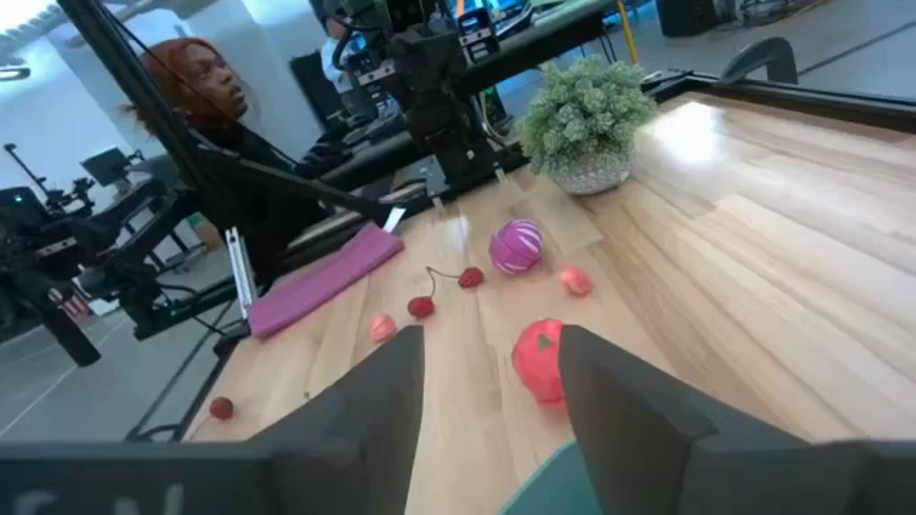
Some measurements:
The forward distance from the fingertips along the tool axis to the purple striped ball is 32.3 cm.
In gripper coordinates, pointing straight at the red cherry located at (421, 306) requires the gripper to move down.
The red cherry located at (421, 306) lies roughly 35.8 cm from the fingertips.
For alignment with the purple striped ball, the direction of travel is right.
